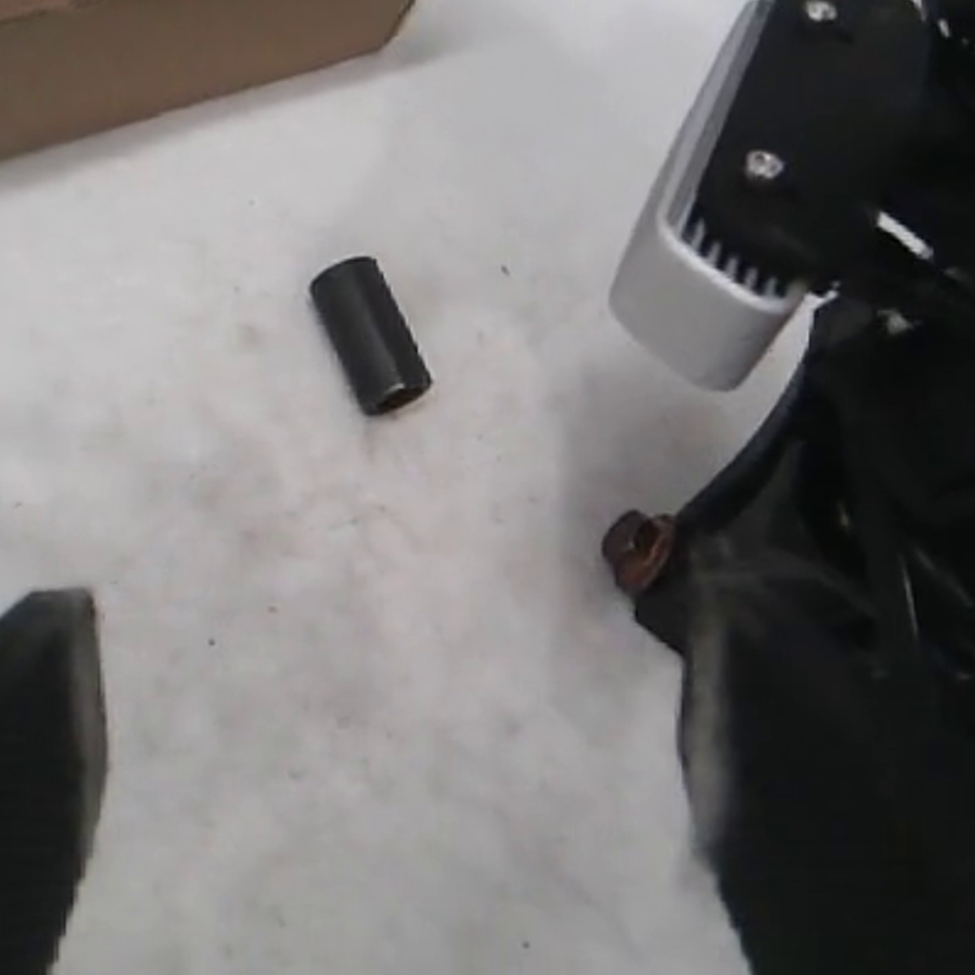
object width the short black cylindrical sleeve at (x=372, y=340): 2 centimetres
longest side of the short black cylindrical sleeve at (x=372, y=340): 4 centimetres
depth of the short black cylindrical sleeve at (x=372, y=340): 28 centimetres
